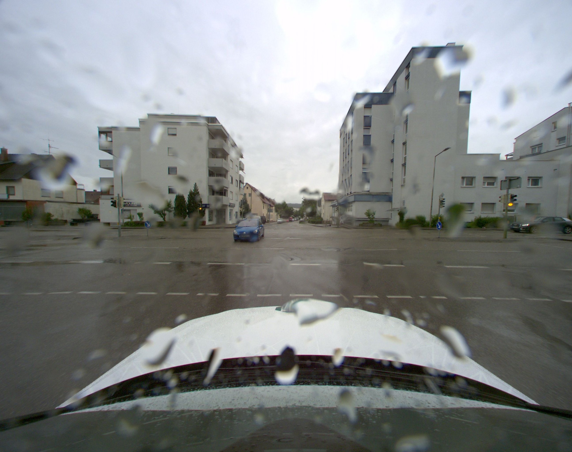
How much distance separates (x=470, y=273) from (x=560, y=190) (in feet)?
113

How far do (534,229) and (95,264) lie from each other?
31.5 meters

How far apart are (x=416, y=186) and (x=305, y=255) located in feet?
78.2

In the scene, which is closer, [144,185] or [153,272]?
[153,272]

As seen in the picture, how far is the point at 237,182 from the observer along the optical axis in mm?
43018

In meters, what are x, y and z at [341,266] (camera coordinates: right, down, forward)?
(1.82, 1.47, 7.57)

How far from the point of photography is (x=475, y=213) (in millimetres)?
27207

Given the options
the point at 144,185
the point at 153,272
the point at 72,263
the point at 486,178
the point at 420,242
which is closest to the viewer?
the point at 153,272

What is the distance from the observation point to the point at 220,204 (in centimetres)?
3565

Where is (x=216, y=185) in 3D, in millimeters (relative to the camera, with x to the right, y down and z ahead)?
(-10929, -5754, 31880)

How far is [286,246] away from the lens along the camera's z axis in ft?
40.5

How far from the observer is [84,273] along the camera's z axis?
6964 mm

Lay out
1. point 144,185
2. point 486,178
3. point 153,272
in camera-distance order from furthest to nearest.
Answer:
1. point 144,185
2. point 486,178
3. point 153,272

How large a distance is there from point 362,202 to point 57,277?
32.2m

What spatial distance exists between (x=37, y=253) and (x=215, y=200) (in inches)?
861

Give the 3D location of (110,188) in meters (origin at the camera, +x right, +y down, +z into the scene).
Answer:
(-29.74, -5.89, 35.52)

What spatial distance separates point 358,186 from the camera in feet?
107

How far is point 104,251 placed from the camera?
11.3m

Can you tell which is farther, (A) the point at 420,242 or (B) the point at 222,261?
(A) the point at 420,242

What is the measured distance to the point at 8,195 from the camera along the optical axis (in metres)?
27.9

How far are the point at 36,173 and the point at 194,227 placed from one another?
27493mm

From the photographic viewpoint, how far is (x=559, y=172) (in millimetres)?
26452

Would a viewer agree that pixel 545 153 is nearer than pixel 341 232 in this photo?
No
